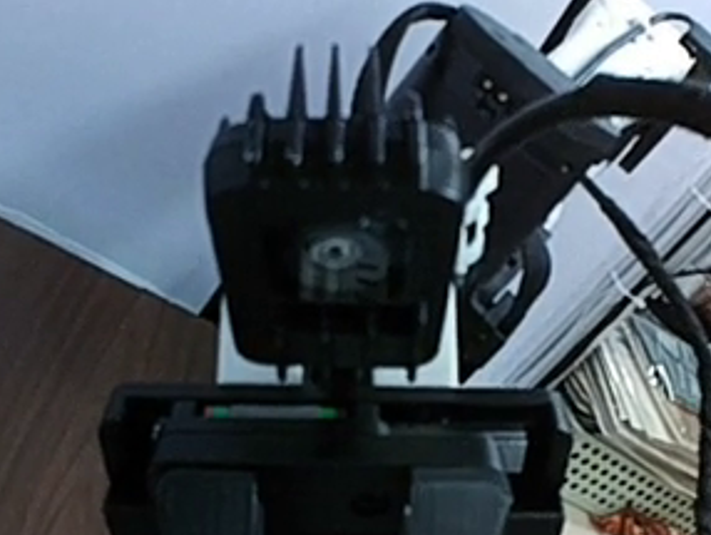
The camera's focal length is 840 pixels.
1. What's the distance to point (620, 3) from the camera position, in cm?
41.9
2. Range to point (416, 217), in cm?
12.0
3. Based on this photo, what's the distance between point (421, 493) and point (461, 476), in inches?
0.3
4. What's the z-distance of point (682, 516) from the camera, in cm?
84.0
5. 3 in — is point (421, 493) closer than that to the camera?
no
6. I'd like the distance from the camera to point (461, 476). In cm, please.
15.4
